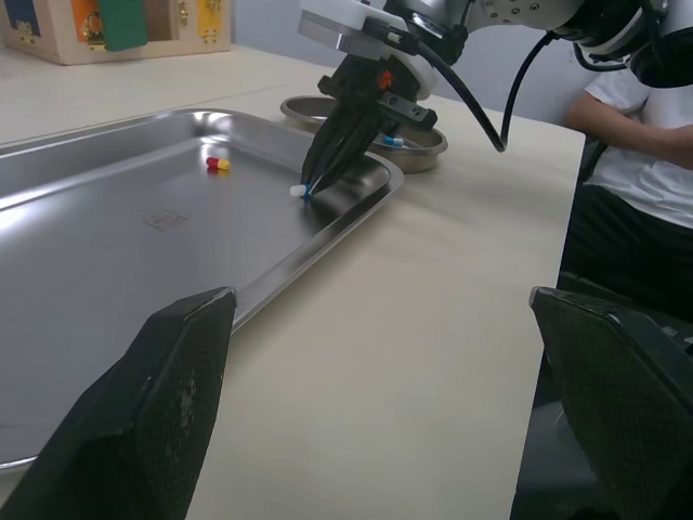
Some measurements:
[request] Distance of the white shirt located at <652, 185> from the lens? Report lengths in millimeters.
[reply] 989 millimeters
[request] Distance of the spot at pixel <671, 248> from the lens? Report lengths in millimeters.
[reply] 959 millimeters
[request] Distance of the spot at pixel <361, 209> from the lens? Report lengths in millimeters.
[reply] 261 millimeters
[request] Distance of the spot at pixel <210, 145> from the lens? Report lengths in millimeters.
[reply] 370 millimeters
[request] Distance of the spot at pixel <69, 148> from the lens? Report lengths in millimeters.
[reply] 282 millimeters
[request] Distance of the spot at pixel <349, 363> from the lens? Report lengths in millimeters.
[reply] 188 millimeters
